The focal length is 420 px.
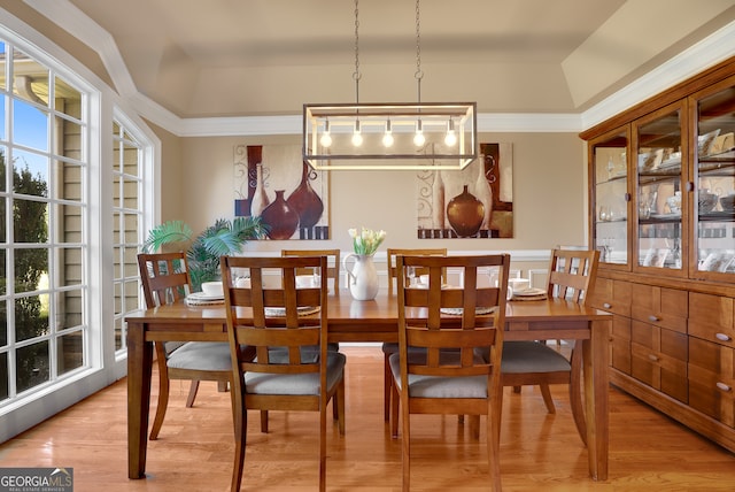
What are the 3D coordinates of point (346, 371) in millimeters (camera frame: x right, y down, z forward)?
(-166, 983, 3273)

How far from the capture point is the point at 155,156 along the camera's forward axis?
146 inches

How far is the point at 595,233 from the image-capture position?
324cm

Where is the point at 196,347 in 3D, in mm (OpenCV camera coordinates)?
(-908, 541, 2230)

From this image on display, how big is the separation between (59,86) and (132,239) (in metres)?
1.31

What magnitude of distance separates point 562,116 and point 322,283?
11.4 feet

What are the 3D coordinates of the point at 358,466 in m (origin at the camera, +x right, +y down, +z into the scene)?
(-0.04, 1.03, 1.95)

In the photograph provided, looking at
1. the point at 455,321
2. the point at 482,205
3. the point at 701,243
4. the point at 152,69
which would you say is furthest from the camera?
the point at 482,205

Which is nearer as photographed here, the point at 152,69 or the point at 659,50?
the point at 659,50

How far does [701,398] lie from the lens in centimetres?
218

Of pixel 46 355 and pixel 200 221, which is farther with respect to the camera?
pixel 200 221

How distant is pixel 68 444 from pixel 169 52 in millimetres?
2742

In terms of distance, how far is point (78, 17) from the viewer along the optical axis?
2.56 metres

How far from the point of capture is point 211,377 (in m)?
1.99

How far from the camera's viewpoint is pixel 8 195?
222 centimetres

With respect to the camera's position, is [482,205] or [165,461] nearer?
[165,461]

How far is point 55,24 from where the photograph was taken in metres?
2.44

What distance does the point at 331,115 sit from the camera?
2.37 metres

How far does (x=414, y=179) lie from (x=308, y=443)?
2.65m

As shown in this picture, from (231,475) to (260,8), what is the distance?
277 centimetres

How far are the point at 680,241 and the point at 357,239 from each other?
1.83 metres

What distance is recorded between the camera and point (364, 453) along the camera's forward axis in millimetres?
2066

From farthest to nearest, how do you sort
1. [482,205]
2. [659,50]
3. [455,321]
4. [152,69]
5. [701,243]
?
[482,205], [152,69], [659,50], [701,243], [455,321]
